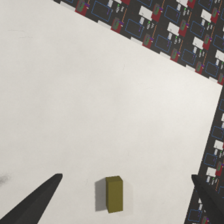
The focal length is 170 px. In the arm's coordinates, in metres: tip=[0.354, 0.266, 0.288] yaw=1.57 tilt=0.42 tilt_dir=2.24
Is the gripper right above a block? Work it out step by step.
Block: pixel (114, 194)
Going straight down, the gripper lands at: (94, 138)
Error right in the image ≈ 0.035 m
Error up in the image ≈ -0.107 m
Image right, in the arm's axes = (cos(yaw), sin(yaw)) = (cos(1.57), sin(1.57)) = (0.001, 1.000)
Image up, in the arm's axes = (-sin(yaw), cos(yaw)) = (-1.000, 0.001)
Move = error right · image right + error up · image up = 0.035 · (0.001, 1.000) + (-0.107) · (-1.000, 0.001) = (0.107, 0.035) m
Goal = tip + move = (0.354, 0.266) + (0.107, 0.035) = (0.461, 0.301) m
Distance to move = √(0.107² + 0.035²) = 0.113 m
Lined up (within 0.02 m)? 0.113 ≥ 0.02, so no
